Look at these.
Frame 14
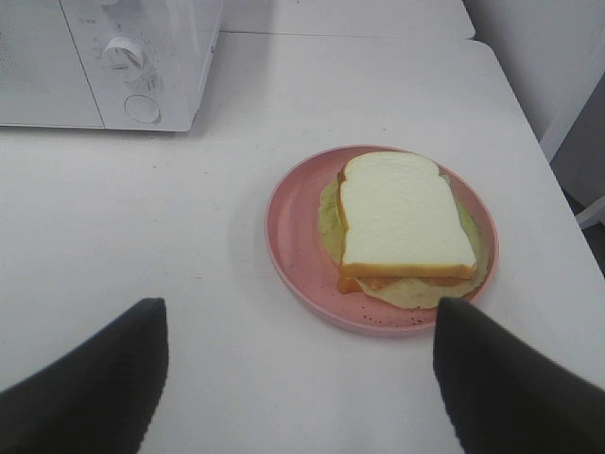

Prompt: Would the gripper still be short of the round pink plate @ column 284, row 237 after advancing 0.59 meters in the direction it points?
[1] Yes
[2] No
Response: [2]

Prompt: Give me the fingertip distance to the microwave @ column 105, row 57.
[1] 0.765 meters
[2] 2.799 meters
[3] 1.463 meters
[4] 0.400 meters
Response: [4]

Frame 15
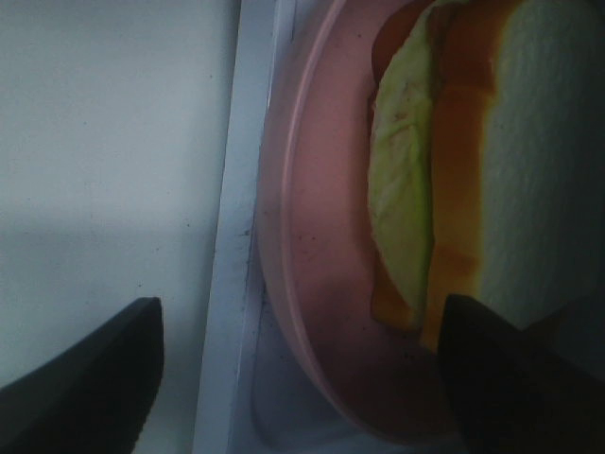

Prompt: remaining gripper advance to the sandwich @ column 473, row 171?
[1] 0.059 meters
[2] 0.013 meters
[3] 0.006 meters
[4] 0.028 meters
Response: [1]

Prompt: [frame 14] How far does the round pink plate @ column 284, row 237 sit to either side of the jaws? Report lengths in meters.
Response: Left by 0.010 meters

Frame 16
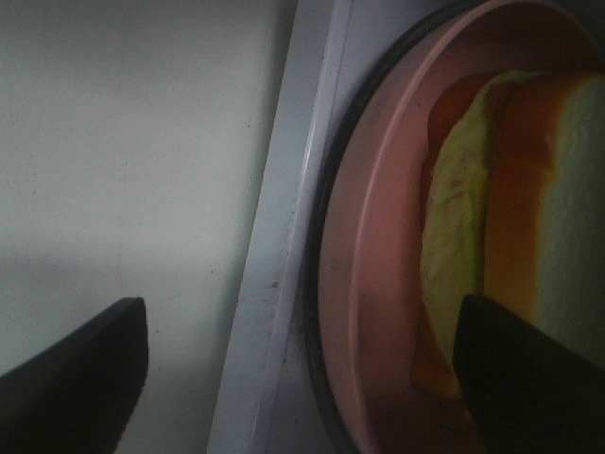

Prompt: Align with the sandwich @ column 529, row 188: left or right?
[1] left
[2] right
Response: [2]

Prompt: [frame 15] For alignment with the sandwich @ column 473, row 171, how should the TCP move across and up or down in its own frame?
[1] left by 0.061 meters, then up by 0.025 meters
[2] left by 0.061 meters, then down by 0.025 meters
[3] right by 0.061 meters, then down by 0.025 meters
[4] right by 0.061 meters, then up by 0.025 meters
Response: [4]

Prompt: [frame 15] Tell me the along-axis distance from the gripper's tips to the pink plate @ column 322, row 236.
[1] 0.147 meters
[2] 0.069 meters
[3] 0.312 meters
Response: [2]

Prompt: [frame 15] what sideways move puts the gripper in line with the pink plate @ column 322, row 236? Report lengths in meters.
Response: Right by 0.009 meters

